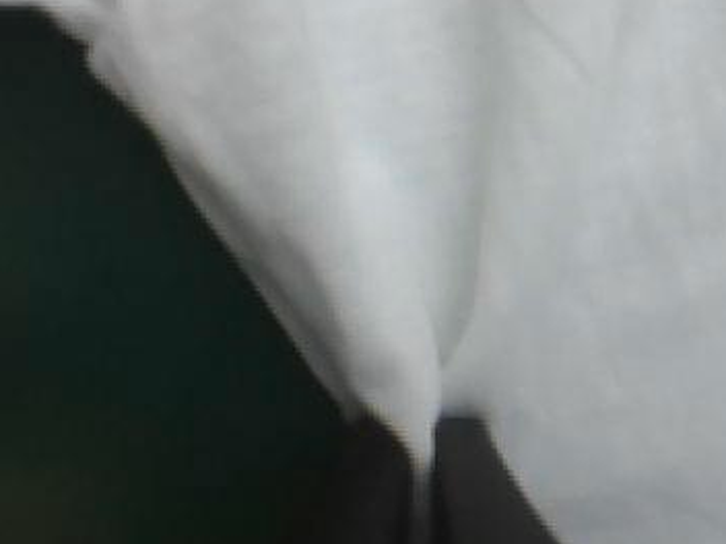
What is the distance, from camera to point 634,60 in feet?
0.379

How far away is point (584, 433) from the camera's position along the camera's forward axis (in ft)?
0.398

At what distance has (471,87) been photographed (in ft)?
0.378

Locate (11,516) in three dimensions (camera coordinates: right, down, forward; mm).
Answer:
(-42, 29, 128)

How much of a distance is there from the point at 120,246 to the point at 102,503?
32 millimetres

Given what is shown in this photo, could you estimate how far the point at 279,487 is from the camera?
12.8 cm

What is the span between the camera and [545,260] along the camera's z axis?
11.9 centimetres

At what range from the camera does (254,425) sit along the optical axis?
0.411 ft

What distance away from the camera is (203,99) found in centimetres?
11.3

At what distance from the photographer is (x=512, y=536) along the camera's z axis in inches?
3.53

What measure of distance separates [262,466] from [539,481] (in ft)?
0.110

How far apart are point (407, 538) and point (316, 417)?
25 millimetres

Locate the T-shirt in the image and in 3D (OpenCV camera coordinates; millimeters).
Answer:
(694,190), at (39, -10, 118)

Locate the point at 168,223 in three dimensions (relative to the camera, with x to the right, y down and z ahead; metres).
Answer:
(-0.022, -0.006, 0.119)

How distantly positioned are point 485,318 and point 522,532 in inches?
1.33
